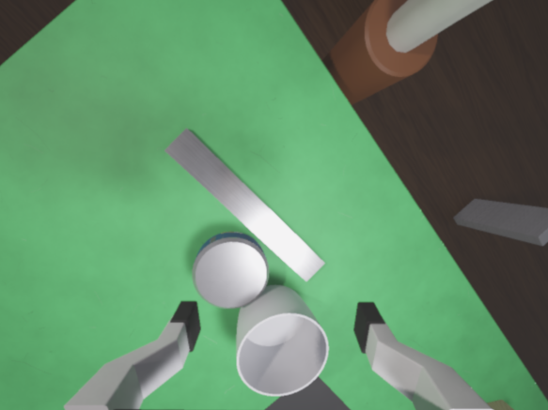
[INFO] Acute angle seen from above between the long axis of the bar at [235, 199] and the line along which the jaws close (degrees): 45
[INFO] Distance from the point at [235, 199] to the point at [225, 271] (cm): 8
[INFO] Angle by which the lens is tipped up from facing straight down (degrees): 13
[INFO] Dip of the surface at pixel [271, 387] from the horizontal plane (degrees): 90
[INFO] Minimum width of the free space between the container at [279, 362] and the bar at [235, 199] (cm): 2
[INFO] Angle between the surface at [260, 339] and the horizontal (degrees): 1
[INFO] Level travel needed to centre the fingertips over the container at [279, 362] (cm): 11
